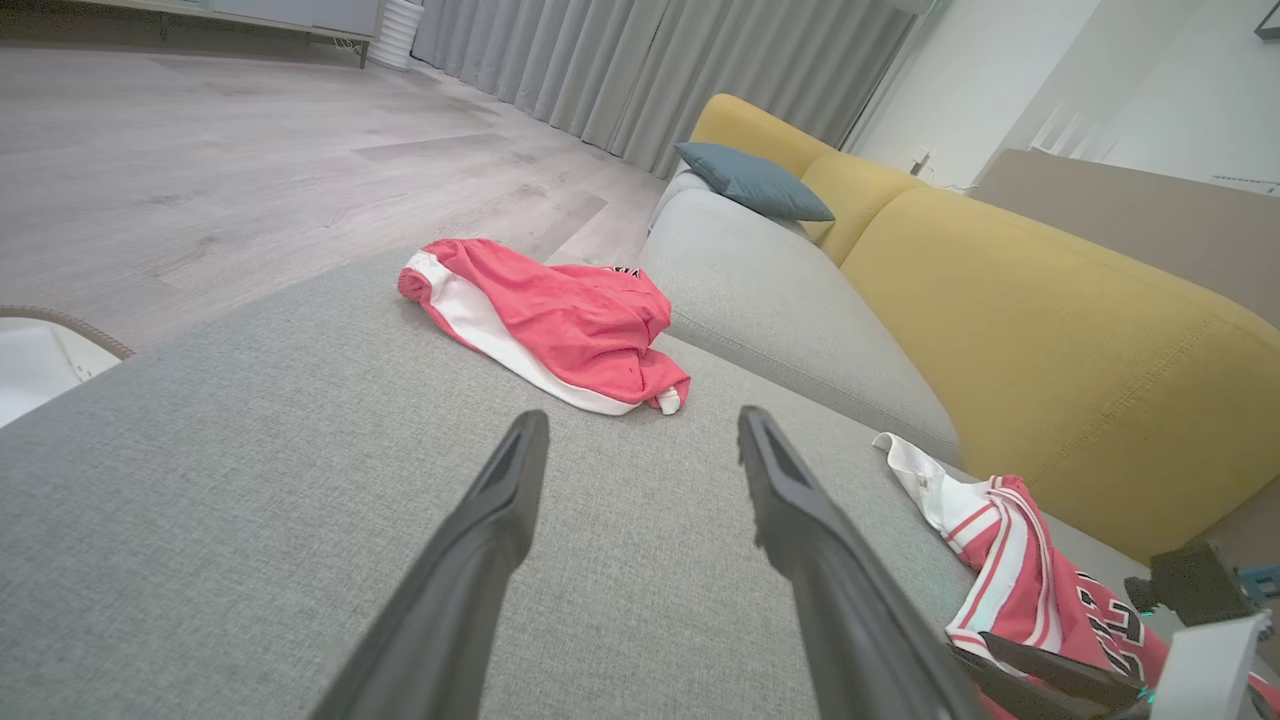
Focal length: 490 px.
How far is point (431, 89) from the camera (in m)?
2.735
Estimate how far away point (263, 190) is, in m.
1.118
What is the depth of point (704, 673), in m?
0.214
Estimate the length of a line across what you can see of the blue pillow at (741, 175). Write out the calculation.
Actual span ≈ 63.4 cm
Edge pixels: (678, 144), (831, 220)
Span in the image = sqrt((831 - 678)^2 + (220 - 144)^2) = 171 px
